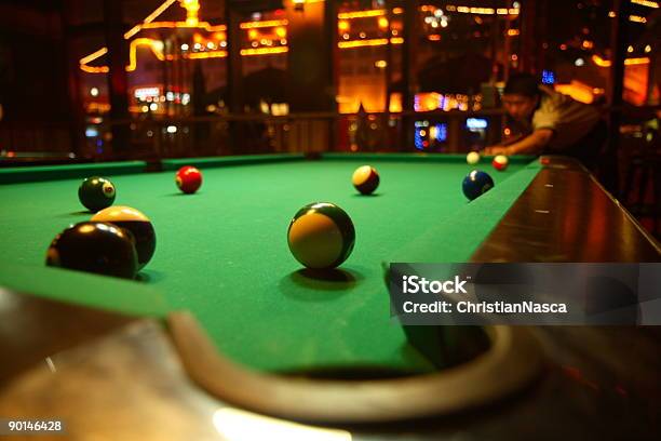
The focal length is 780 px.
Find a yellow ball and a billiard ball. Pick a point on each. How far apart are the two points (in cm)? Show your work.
Yellow ball: pixel (321, 236), depth: about 60.3 cm
Billiard ball: pixel (94, 250), depth: about 55.8 cm
Offset across the image: about 16.2 cm
Depth offset = 60.3 - 55.8 = 4.5 cm
Total distance = sqrt(offset across the image^2 + depth offset^2) = sqrt(16.2^2 + 4.5^2) = 16.8 cm
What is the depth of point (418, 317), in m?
0.501
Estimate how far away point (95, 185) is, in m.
0.771
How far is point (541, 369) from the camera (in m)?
0.468
